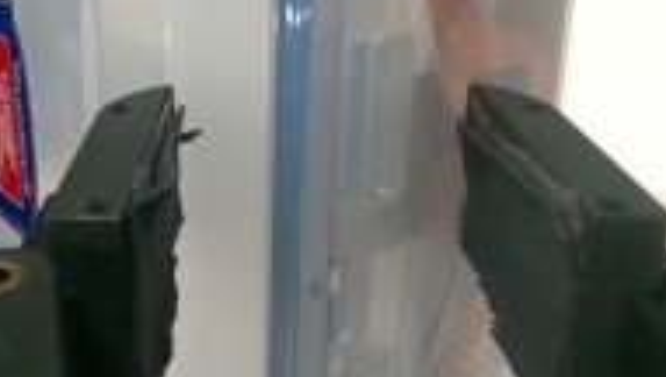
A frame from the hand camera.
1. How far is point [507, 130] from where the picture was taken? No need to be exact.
9 cm
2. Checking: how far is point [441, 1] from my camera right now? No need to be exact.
10 cm
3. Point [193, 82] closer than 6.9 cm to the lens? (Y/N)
N
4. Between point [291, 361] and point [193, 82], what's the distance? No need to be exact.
5 cm
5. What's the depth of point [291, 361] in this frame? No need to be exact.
10 cm
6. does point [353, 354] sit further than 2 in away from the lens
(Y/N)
Y
